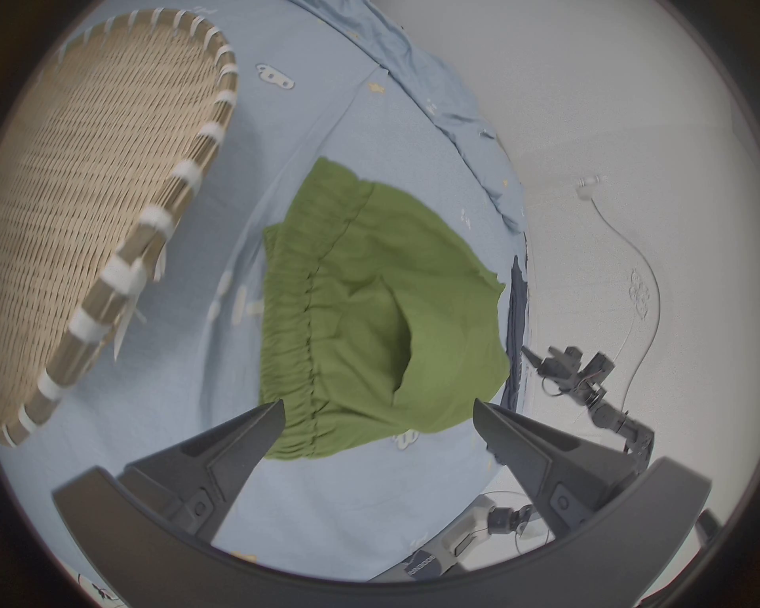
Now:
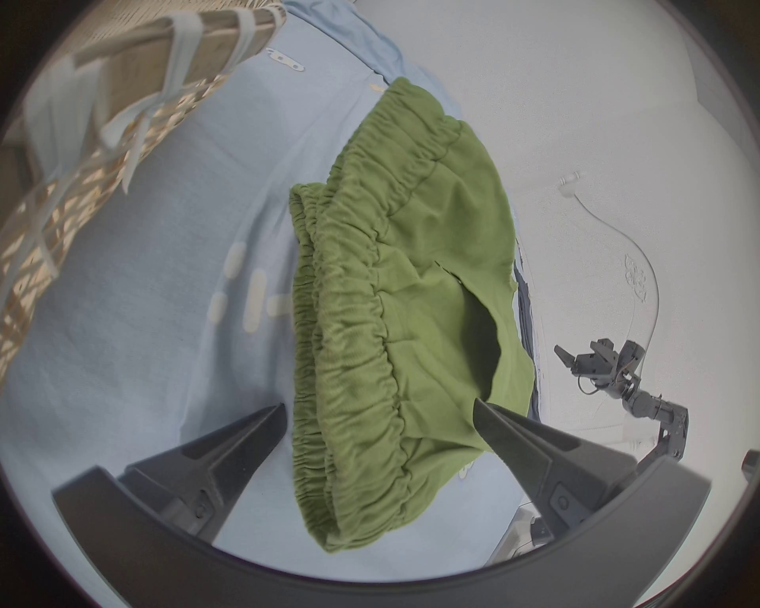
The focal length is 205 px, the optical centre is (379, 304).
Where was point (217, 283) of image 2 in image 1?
[214, 297]
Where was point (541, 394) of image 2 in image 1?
[525, 392]
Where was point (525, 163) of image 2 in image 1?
[548, 158]
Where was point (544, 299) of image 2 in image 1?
[544, 300]
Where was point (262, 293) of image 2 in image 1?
[243, 302]
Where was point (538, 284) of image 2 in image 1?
[540, 283]
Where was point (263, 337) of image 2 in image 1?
[242, 328]
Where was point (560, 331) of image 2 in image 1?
[554, 333]
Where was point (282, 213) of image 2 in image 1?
[258, 247]
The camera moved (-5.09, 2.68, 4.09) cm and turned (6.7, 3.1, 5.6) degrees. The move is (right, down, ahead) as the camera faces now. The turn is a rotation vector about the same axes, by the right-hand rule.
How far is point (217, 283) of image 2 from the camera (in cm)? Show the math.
Same point in image 1: (214, 297)
Lens distortion: too large to triangulate
Estimated depth ≈ 6.5 cm
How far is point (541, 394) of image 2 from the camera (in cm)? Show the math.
Same point in image 1: (525, 392)
Lens distortion: too large to triangulate
Estimated depth ≈ 72.8 cm
